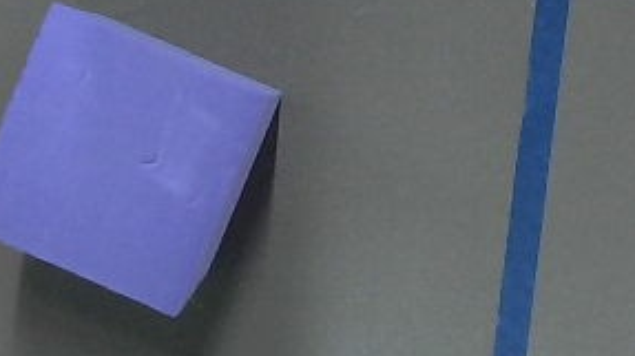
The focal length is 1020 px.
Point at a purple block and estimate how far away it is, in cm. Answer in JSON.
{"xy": [129, 138], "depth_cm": 25.7}
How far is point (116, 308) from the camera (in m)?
0.32
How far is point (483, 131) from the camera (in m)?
0.31
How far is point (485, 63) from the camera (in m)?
0.31
